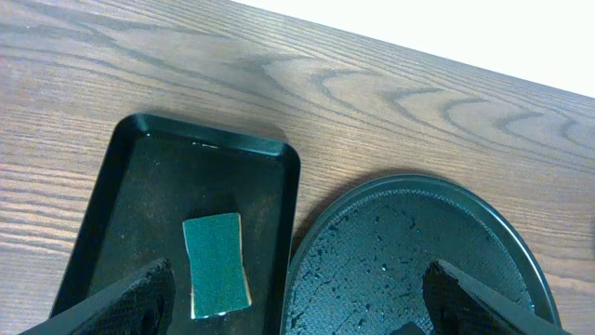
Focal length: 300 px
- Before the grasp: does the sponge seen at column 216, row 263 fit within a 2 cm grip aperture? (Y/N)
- N
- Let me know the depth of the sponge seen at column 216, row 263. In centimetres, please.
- 28.6 cm
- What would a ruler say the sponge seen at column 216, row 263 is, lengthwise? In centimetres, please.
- 9.2 cm
